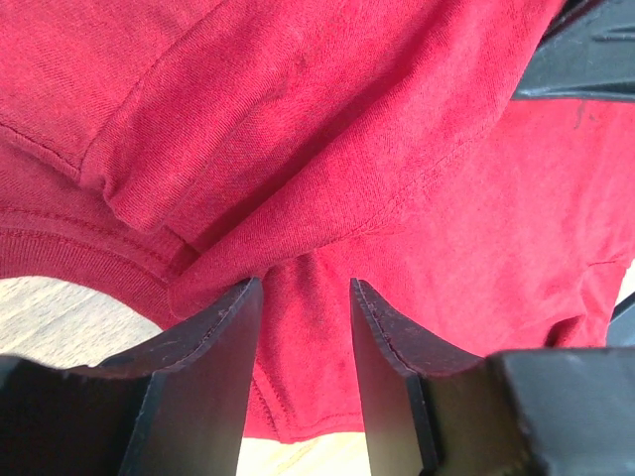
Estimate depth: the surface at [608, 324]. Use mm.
347
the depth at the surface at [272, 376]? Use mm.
189
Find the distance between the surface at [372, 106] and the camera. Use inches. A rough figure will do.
5
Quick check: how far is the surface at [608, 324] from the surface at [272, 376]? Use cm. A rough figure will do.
33
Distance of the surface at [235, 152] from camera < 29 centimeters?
Yep.
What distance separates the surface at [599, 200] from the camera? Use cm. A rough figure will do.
26
